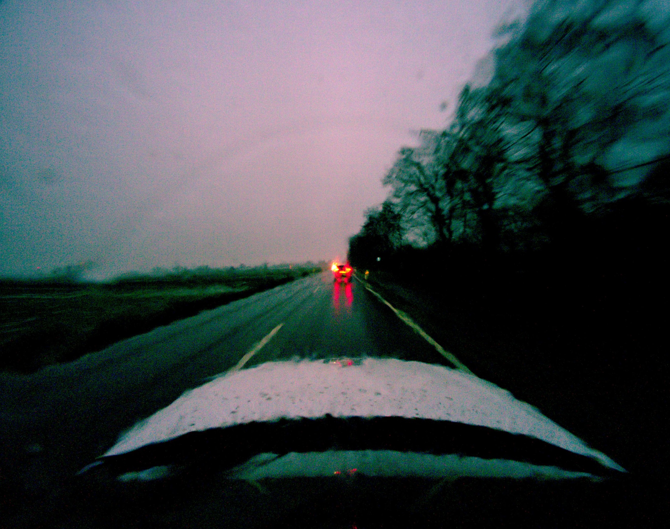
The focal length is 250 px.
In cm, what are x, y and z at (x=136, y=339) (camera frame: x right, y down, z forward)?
(-491, 184, 607)

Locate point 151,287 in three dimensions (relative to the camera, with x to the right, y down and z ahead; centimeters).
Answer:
(-3071, 392, 4095)

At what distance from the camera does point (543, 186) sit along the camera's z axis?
6.55 m

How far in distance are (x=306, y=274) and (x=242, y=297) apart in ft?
105

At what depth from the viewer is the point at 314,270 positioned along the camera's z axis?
51.2 meters

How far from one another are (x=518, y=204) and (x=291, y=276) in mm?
38468

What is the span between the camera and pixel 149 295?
109 feet

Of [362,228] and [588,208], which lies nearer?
[588,208]

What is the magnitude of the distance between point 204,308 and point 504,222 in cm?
1228

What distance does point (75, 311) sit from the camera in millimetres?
21030

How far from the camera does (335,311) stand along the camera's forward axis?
806cm

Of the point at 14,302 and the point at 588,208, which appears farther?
the point at 14,302

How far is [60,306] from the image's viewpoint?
25.2 metres

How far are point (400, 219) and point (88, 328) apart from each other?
24.4 metres

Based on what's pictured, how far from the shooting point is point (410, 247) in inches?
986

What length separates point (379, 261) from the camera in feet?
135

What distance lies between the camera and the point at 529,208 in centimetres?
751

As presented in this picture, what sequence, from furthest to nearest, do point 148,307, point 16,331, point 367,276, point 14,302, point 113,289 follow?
point 113,289 → point 14,302 → point 367,276 → point 148,307 → point 16,331

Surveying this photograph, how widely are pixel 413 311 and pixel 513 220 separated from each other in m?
4.23

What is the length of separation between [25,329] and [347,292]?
67.5 feet

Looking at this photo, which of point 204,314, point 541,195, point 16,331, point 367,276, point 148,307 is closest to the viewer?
point 541,195

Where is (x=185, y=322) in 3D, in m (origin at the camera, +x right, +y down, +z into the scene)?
(-4.90, 1.88, 8.00)

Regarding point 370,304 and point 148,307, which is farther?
point 148,307
